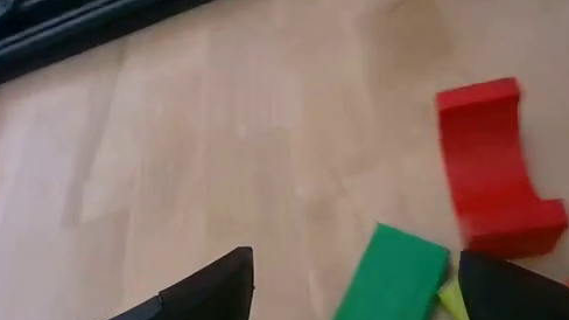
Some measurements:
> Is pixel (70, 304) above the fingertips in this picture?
No.
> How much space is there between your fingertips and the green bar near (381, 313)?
My estimate: 30 millimetres.
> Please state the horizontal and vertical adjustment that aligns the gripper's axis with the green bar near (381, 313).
Go 9 millimetres right and 25 millimetres down.
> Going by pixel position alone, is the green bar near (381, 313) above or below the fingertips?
The green bar near (381, 313) appears below the fingertips in the picture.
